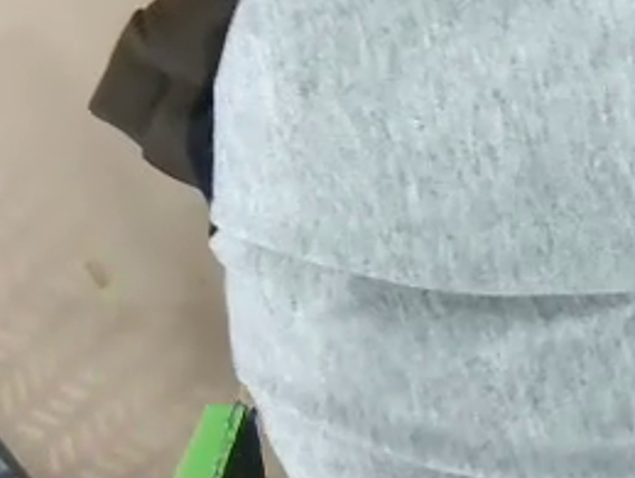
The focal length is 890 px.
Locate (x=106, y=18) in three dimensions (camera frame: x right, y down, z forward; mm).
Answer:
(-85, -84, 338)

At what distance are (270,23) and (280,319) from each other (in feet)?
0.187

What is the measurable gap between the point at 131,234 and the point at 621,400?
0.237m

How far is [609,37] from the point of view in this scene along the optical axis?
0.474ft

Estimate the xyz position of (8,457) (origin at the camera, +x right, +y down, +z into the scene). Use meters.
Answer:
(-0.147, 0.103, 0.394)

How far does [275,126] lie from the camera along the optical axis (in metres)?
0.159

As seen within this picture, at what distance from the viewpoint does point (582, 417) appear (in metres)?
0.164

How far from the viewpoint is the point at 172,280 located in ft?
1.171

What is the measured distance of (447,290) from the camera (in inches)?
6.20

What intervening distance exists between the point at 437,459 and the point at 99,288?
227mm

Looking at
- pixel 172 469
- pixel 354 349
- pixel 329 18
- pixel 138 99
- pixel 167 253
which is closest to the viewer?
pixel 329 18

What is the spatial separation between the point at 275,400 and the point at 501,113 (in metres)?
0.075

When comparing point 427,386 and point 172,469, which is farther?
point 172,469

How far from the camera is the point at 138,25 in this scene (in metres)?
0.278

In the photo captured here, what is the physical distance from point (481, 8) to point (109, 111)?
175 millimetres

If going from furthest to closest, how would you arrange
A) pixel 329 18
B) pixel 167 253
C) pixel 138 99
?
pixel 167 253 > pixel 138 99 > pixel 329 18

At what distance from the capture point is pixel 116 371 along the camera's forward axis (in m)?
0.373

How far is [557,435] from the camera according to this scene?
0.165 m

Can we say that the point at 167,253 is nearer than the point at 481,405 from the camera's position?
No

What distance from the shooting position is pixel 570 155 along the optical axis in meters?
0.148

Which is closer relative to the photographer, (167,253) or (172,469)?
(167,253)

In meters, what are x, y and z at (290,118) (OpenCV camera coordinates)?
(-0.005, -0.021, 0.157)
